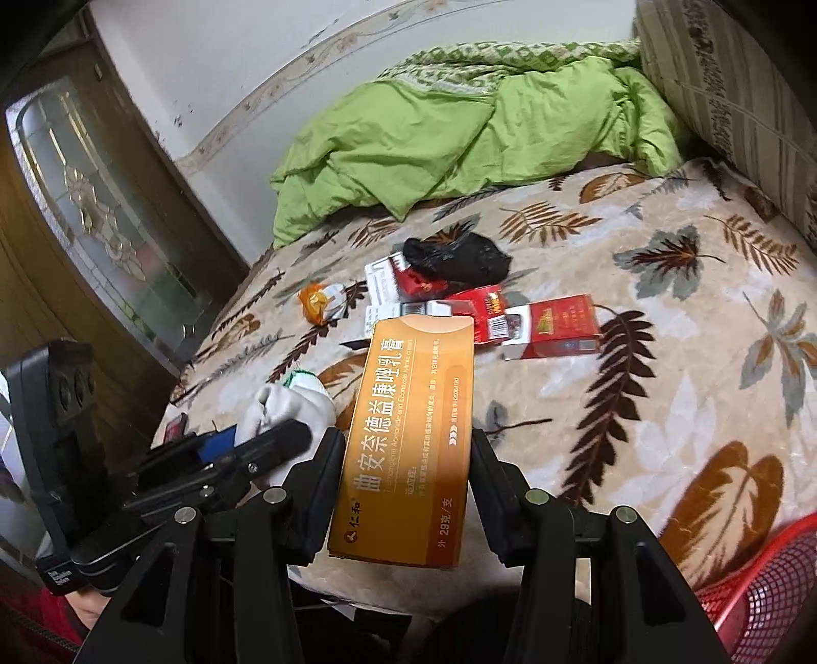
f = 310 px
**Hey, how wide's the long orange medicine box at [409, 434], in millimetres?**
Approx. 43 mm.

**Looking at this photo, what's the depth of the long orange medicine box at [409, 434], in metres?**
Approx. 0.107 m.

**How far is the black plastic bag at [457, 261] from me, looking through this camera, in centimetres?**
Approx. 29.9 cm.

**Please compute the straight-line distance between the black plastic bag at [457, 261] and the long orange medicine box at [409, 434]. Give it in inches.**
Approx. 9.1 in.

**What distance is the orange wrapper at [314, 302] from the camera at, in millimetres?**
Approx. 419 mm.

